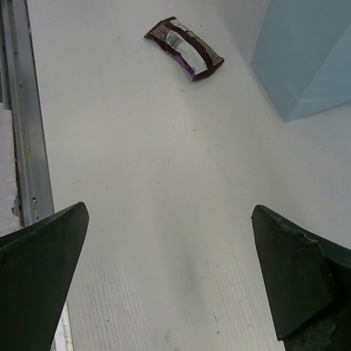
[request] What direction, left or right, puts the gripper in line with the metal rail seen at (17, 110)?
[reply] left
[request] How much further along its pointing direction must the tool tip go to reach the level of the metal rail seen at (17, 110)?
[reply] 25.8 centimeters
